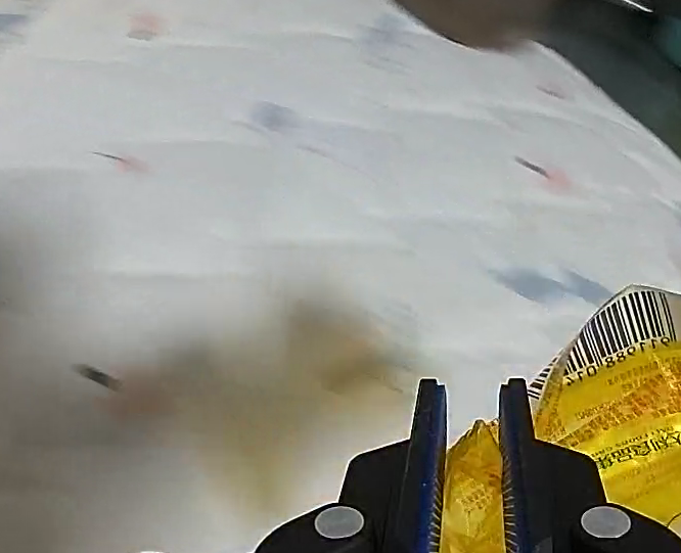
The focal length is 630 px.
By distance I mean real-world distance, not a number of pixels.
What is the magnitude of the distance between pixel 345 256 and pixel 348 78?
0.13m

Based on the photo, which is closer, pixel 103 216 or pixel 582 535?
pixel 582 535

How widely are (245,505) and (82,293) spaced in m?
0.11

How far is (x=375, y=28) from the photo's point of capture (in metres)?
0.40

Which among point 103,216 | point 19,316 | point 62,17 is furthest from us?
point 62,17

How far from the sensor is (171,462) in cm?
23.1

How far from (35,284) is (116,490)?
3.69 inches

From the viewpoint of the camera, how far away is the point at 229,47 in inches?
14.06

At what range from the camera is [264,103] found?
34.0cm

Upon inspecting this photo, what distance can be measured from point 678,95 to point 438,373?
0.39 m

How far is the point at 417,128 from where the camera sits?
359 mm

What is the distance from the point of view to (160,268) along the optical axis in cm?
27.3

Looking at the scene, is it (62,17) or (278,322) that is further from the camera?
(62,17)

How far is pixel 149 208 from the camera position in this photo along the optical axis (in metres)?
0.29

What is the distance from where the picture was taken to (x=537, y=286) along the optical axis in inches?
12.49

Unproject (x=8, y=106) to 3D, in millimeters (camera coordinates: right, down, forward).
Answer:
(-180, -84, 293)

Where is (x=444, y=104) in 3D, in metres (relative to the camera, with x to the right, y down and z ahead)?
(0.062, -0.106, 0.376)

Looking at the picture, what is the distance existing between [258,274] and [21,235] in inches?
4.45

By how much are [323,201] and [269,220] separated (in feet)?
0.10

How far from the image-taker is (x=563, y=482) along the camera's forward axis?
8.3 cm

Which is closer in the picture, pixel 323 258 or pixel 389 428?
pixel 389 428

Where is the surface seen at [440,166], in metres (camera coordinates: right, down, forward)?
(0.055, -0.062, 0.347)

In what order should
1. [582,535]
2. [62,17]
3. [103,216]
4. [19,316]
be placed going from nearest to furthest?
[582,535] < [19,316] < [103,216] < [62,17]
